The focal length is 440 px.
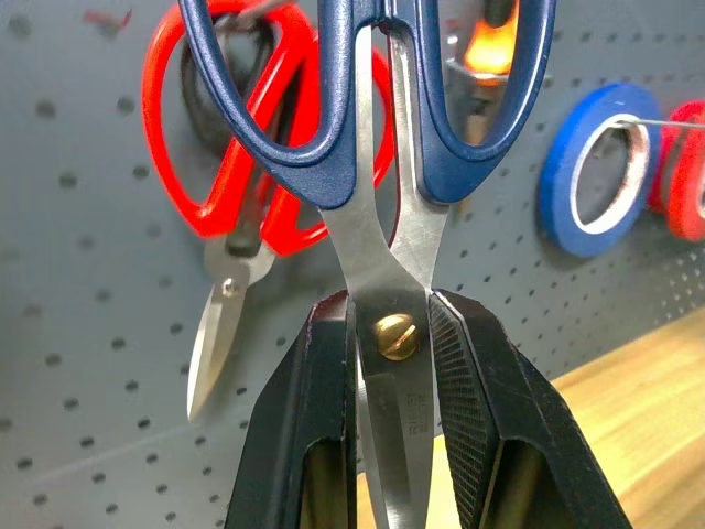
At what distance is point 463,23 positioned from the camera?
0.201 meters

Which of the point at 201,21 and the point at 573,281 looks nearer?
the point at 201,21

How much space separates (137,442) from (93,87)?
177 mm

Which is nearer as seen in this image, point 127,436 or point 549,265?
point 127,436

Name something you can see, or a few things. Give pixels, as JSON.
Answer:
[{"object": "blue scissors", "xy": [375, 165]}]

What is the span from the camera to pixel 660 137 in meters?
0.304

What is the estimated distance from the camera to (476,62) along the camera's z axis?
20.7 centimetres

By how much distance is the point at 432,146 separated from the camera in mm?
87

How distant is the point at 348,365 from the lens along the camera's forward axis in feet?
0.232

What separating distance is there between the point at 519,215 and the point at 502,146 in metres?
0.210

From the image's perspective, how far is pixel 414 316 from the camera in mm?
99

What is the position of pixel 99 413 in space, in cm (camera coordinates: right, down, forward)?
(-12.5, 7.2, 21.3)

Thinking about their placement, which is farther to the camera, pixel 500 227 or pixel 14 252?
pixel 500 227

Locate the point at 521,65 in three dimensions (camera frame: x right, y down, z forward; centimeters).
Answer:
(3.7, -4.4, 9.3)

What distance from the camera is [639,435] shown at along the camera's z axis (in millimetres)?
326

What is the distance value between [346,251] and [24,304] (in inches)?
6.38

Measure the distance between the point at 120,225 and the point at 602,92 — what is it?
0.281 meters

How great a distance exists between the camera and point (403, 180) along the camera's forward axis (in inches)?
3.51
